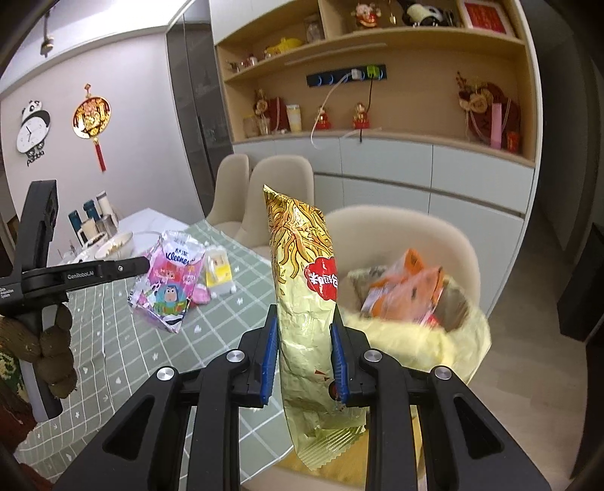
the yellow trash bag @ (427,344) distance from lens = 20.3 cm.
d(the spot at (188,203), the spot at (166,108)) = 102.4 cm.
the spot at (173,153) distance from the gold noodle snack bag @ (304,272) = 234.2 cm.
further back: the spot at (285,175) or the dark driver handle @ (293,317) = Not visible.
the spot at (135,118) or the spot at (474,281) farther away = The spot at (135,118).
